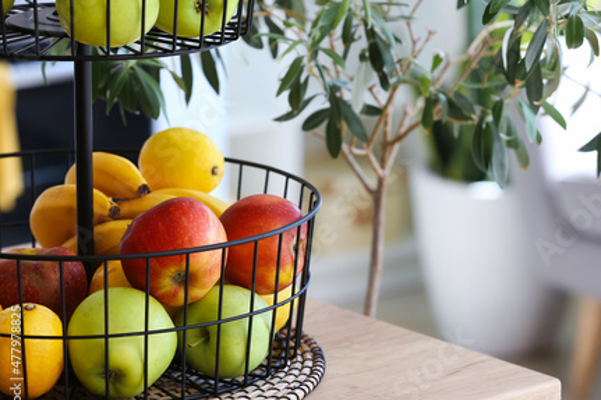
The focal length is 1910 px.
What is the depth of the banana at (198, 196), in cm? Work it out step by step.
Edge pixels: (157, 189), (222, 214)
Real size ~ 5.2 cm
Apparent size = sqrt((222 - 157)**2 + (214 - 189)**2) = 70 px
Distance = focal length * real size / apparent size = 1910 * 5.2 / 70 = 141.9 cm
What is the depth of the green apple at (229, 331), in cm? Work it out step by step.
Edge pixels: (174, 321), (271, 321)
Real size ~ 6.8 cm
Apparent size = 271 - 174 = 97 px
Distance = focal length * real size / apparent size = 1910 * 6.8 / 97 = 133.9 cm
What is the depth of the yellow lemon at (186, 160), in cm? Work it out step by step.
Edge pixels: (138, 160), (224, 160)
Real size ~ 6.5 cm
Apparent size = 224 - 138 = 86 px
Distance = focal length * real size / apparent size = 1910 * 6.5 / 86 = 144.4 cm
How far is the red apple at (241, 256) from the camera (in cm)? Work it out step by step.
Edge pixels: (263, 194), (263, 295)
Real size ~ 7.2 cm
Apparent size = 295 - 194 = 101 px
Distance = focal length * real size / apparent size = 1910 * 7.2 / 101 = 136.2 cm
